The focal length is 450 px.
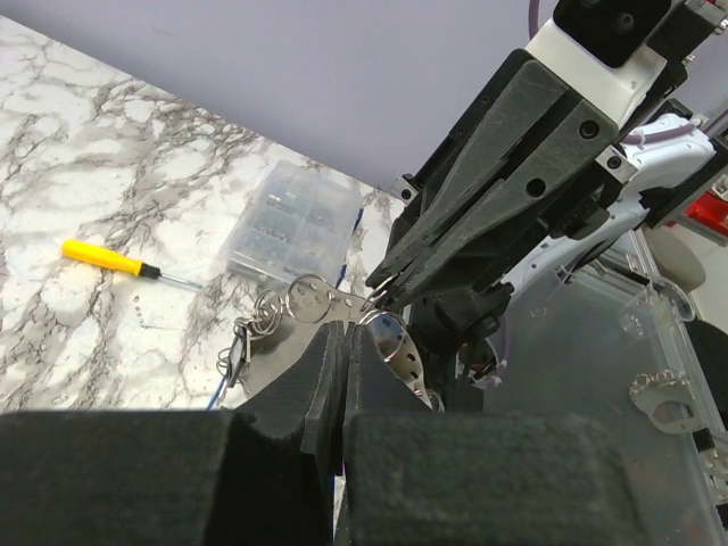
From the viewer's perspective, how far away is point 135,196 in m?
0.56

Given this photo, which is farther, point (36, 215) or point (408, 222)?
point (36, 215)

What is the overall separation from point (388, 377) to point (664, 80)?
0.779 feet

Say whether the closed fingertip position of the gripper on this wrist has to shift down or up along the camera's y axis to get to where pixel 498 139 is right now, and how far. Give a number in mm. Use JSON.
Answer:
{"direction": "up", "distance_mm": 79}

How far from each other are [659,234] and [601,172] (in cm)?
244.2

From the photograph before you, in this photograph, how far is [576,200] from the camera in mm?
218

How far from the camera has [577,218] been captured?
1.050 feet

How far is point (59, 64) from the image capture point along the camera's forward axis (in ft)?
2.14

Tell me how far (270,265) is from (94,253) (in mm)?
185

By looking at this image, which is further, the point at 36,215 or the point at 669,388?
the point at 669,388

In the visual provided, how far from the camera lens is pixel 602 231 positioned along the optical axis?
1.624 feet

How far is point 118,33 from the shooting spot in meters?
0.69

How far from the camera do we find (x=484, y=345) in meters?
0.63

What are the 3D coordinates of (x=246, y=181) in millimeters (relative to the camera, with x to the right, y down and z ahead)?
(-179, -143, 655)

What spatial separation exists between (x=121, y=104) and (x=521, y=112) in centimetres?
65.6

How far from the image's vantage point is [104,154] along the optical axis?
1.907 feet

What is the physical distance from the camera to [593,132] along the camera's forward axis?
0.619 ft

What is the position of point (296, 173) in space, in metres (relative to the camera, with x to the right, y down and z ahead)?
(-0.101, -0.148, 0.630)

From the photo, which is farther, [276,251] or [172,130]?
[172,130]

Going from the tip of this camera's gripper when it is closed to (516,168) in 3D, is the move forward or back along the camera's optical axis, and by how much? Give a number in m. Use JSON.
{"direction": "forward", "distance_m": 0.040}

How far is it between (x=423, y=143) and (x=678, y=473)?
625mm

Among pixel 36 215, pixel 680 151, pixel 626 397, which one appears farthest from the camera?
pixel 626 397

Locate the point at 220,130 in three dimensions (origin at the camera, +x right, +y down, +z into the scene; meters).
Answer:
(-0.234, -0.235, 0.702)

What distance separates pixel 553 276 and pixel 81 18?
889 millimetres

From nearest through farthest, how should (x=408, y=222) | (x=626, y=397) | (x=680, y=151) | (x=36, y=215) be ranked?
(x=408, y=222) → (x=680, y=151) → (x=36, y=215) → (x=626, y=397)

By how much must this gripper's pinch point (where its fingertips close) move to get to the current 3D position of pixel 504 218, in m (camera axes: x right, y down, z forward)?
(0.064, -0.044, 0.037)

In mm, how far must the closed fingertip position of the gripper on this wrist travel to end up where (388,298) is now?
30
